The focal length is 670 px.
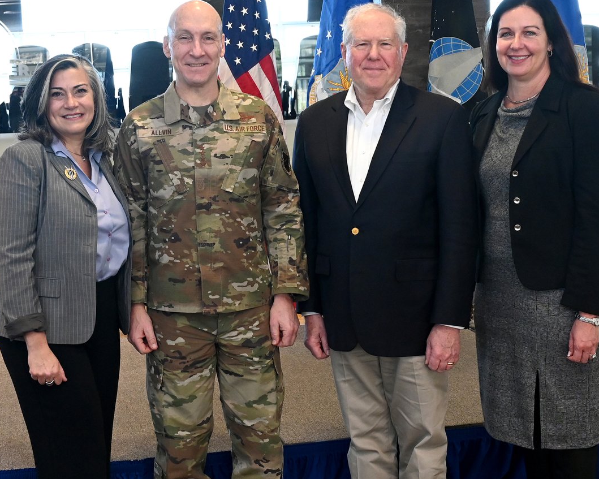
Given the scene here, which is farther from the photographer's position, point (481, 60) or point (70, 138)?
point (481, 60)

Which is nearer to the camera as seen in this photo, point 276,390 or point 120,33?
point 276,390

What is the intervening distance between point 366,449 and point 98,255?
94cm

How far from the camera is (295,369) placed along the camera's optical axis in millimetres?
3379

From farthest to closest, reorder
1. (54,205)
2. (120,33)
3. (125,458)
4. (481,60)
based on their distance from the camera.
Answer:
(120,33), (481,60), (125,458), (54,205)

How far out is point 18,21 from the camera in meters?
6.06

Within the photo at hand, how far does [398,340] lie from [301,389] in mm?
1301

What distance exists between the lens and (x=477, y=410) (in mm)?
2697

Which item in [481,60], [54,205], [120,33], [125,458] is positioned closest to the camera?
[54,205]

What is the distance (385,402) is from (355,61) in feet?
3.24

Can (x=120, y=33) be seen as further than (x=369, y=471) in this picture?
Yes

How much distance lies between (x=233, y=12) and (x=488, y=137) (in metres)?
2.32

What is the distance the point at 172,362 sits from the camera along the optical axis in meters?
1.92

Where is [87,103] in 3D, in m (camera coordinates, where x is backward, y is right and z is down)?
(-1.82, -0.57, -0.37)

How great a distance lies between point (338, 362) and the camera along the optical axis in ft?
6.54

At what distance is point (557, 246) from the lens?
71.1 inches

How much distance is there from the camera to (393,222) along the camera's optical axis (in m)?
1.84

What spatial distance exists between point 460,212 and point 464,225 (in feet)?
0.12

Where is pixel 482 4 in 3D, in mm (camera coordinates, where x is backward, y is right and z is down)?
(-4311, 1186, -1519)

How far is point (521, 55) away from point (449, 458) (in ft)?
4.81

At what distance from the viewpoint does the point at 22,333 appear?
67.2 inches

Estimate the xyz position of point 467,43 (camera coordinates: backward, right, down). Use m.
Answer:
(-3.71, 0.94, -1.09)

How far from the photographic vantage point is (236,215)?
1927mm
